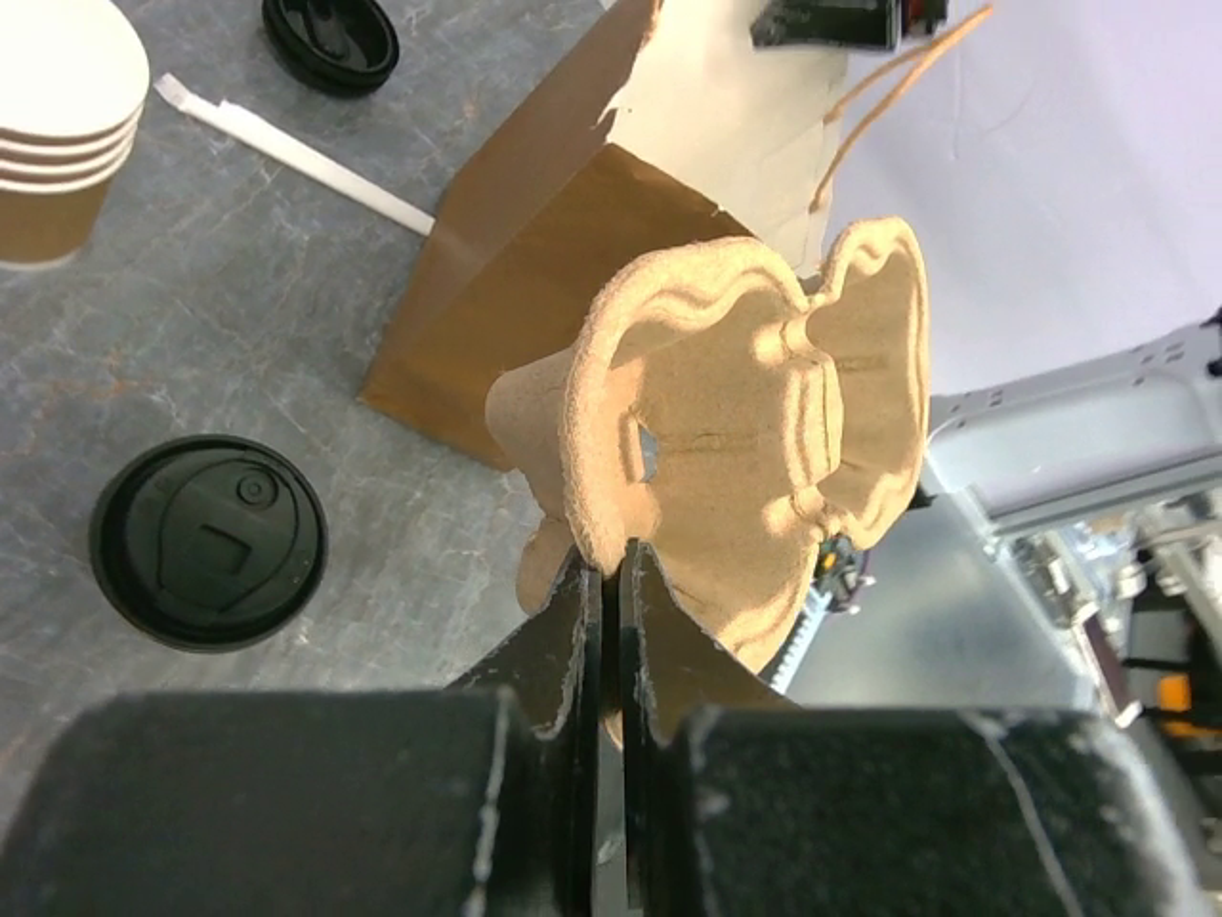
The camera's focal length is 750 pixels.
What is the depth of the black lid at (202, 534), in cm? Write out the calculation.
Actual size ~ 8.6 cm
Opposite edges: (132, 464), (287, 619)
Size in pixels = sqrt((287 - 132)**2 + (619 - 464)**2) = 219 px
Distance = focal length * actual size / size in pixels = 750 * 8.6 / 219 = 29.5 cm
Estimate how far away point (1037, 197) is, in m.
0.711
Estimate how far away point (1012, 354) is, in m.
0.811
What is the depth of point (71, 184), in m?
0.317
